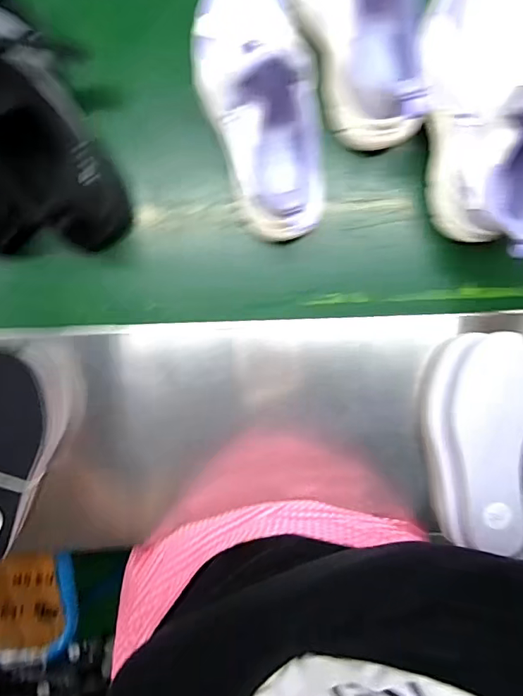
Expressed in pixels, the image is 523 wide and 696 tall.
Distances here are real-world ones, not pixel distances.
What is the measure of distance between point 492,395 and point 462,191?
7.50 inches

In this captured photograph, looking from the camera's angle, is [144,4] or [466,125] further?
[144,4]

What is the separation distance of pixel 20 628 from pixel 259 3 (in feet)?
2.671

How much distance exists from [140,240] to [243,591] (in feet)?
1.162

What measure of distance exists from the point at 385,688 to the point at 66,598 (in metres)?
0.603

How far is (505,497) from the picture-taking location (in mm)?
469

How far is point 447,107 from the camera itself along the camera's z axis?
43.7 cm

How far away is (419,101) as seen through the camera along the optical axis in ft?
1.322

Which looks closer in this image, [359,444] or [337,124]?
[337,124]

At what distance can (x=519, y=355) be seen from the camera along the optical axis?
0.453 metres

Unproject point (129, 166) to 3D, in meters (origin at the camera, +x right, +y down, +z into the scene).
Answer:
(-0.135, -0.185, 0.495)

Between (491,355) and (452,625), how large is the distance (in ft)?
0.964

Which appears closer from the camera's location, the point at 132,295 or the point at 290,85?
the point at 290,85

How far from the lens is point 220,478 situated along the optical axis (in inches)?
22.80

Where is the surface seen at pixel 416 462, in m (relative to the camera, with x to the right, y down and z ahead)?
(0.166, 0.123, 0.518)

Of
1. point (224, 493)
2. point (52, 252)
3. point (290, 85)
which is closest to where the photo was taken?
point (290, 85)

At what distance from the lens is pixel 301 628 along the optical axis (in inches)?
9.53

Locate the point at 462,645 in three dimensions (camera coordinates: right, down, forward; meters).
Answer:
(0.089, 0.132, 0.212)

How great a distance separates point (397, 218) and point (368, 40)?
167mm

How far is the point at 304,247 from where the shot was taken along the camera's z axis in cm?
50.9

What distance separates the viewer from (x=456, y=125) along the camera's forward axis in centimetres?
43.6

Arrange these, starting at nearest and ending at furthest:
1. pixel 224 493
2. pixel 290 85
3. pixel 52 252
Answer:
pixel 290 85 → pixel 52 252 → pixel 224 493

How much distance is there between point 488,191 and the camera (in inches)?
17.07
